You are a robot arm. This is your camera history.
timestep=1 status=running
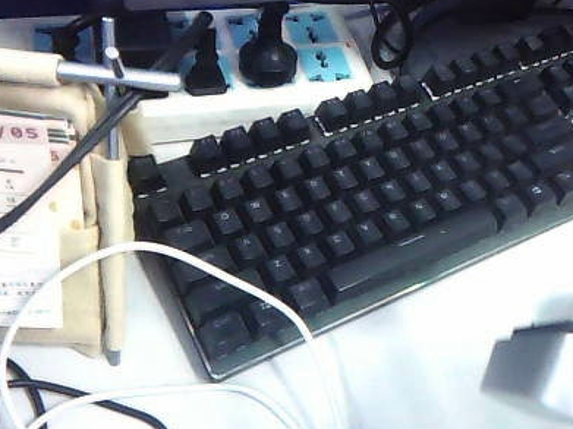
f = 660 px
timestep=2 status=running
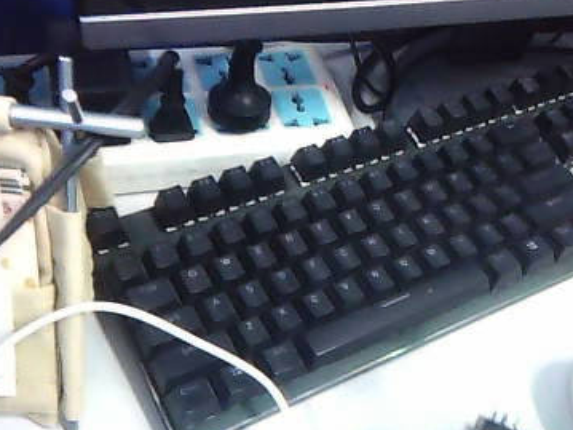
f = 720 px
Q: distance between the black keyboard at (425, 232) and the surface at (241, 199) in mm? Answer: 105 mm
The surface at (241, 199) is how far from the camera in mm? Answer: 407 mm
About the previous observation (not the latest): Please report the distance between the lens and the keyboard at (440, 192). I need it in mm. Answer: 400 mm
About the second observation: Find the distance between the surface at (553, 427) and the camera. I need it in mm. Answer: 386 mm
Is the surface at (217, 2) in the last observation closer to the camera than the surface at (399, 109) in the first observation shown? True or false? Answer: true
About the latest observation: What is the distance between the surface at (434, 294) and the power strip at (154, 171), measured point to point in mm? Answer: 177 mm
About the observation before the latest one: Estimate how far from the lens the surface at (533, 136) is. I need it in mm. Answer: 430 mm
